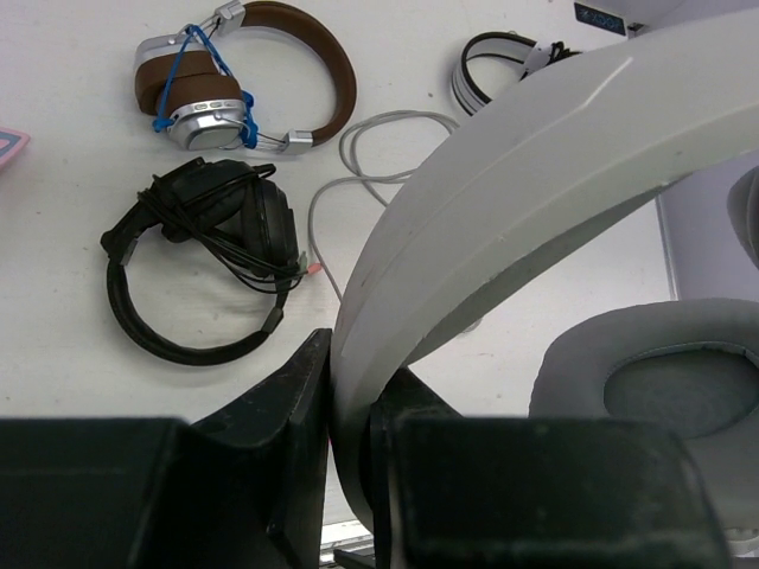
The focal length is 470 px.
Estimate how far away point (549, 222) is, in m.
0.07
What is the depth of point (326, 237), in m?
0.50
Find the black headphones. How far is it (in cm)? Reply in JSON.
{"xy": [198, 196], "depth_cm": 37.7}
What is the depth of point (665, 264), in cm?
70.0
